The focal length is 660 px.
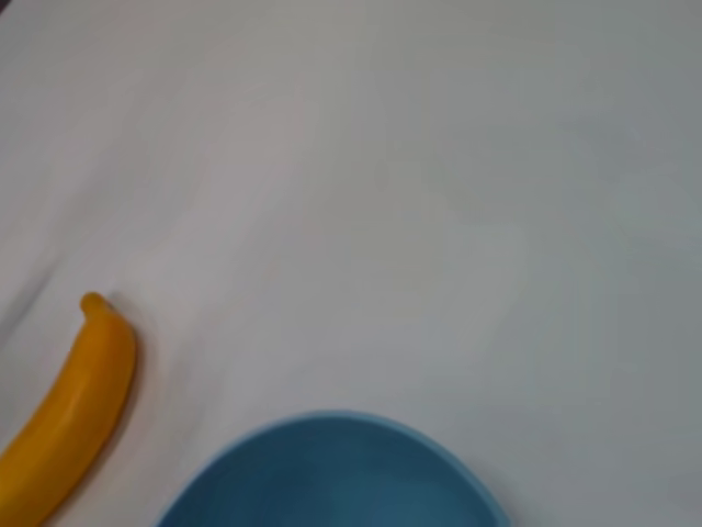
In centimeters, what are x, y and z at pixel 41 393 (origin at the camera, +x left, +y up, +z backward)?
(18.8, -7.6, -39.7)

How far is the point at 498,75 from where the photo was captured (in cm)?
38.9

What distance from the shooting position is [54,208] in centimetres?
48.3

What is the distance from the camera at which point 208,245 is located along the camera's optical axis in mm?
401

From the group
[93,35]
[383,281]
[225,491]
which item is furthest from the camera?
[93,35]

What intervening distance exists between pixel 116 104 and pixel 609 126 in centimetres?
36.7

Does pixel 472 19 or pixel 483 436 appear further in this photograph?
pixel 472 19

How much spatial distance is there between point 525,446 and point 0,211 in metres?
0.427

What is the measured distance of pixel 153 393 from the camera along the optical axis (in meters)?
0.370

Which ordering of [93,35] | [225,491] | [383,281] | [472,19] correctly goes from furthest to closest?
[93,35]
[472,19]
[383,281]
[225,491]

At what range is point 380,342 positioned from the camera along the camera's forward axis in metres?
0.330

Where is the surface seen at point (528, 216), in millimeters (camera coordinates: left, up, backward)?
(-85, 24, -333)

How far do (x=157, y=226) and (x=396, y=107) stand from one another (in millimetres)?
170

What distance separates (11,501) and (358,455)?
0.193m

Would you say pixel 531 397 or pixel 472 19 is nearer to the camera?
pixel 531 397

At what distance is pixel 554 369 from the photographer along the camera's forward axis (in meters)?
0.290

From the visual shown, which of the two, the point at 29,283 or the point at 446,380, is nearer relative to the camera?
the point at 446,380

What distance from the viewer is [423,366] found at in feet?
1.035

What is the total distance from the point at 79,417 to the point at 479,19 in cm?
33.1

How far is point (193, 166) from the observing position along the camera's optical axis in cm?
44.4

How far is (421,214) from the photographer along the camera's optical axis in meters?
0.355

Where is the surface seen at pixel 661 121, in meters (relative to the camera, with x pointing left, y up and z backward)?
(-0.152, 0.072, -0.335)

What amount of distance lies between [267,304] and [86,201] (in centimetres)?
19.0
